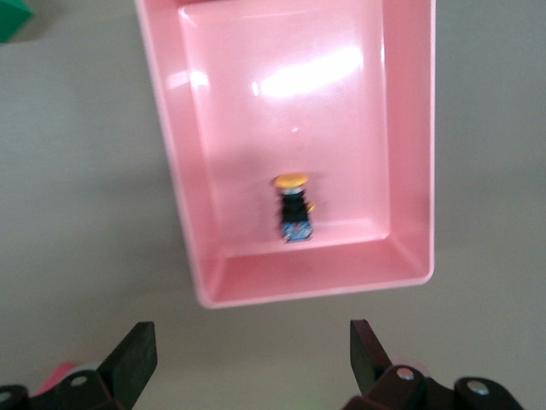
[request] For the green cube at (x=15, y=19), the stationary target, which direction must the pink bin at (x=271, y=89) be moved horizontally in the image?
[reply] Left
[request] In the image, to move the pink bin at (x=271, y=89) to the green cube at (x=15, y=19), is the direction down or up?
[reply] Up
